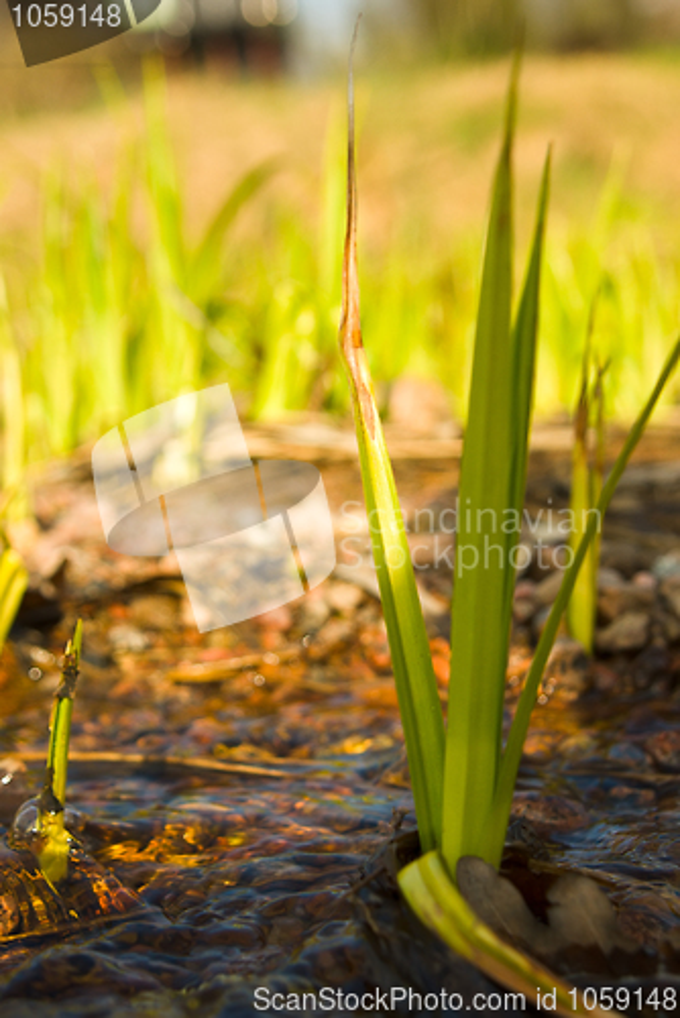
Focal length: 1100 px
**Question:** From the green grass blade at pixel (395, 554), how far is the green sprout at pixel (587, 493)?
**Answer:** 205 millimeters

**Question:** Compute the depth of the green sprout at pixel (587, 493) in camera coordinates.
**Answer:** 481 millimeters

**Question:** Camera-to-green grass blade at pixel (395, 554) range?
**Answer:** 299 millimeters

